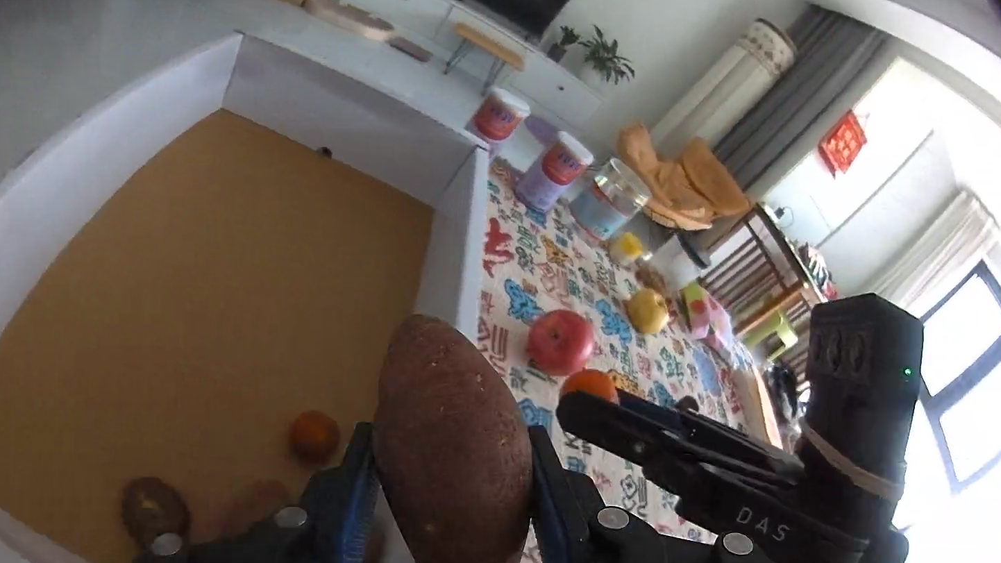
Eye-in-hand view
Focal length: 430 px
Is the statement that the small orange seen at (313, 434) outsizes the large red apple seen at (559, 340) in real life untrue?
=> yes
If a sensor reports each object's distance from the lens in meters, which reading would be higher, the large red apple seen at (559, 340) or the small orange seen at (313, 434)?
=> the large red apple
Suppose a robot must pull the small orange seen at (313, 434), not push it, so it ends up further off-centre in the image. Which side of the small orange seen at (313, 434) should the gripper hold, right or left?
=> left
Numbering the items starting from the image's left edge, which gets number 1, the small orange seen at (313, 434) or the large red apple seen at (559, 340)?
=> the small orange
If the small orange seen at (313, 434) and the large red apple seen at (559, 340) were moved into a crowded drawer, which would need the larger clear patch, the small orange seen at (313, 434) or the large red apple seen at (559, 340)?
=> the large red apple
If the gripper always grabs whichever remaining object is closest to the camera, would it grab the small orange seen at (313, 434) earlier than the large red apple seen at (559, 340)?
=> yes
